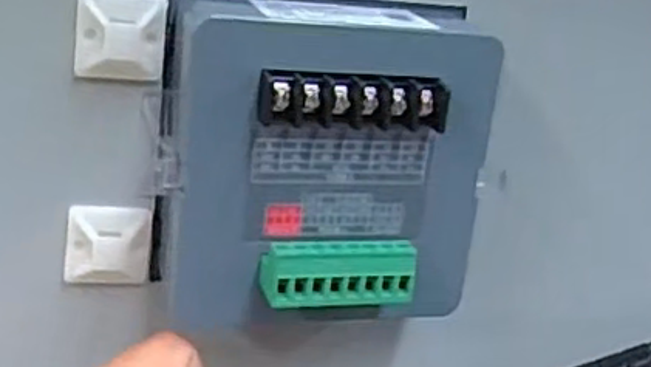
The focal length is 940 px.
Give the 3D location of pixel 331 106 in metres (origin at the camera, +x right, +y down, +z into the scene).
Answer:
(0.002, -0.021, 0.254)

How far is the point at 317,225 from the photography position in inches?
10.75

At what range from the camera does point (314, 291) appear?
26.3cm

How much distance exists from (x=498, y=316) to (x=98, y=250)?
151 mm

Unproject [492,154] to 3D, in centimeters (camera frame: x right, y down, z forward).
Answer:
(6.9, -1.2, 38.3)

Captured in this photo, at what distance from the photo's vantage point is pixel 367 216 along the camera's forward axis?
0.276 m

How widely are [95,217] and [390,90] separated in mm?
96

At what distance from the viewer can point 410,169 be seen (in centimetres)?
27.5

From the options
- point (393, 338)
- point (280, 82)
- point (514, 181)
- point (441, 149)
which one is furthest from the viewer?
point (514, 181)

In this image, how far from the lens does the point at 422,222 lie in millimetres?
283

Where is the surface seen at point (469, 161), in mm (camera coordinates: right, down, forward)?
(43, -7, 281)

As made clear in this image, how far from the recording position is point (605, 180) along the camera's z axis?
38.8 cm

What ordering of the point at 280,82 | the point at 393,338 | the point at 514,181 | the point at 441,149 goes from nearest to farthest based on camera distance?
the point at 280,82 < the point at 441,149 < the point at 393,338 < the point at 514,181

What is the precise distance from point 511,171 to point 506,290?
52 mm

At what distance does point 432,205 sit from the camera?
0.925ft

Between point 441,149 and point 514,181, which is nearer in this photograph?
point 441,149

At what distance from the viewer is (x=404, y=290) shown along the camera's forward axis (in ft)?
0.885

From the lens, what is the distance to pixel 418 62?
0.868ft

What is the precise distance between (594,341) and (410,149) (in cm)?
12.9

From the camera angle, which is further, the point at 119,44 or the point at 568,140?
the point at 568,140

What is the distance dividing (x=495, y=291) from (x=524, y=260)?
21 mm

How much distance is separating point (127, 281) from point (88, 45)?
0.243 feet

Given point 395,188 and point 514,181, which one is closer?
point 395,188
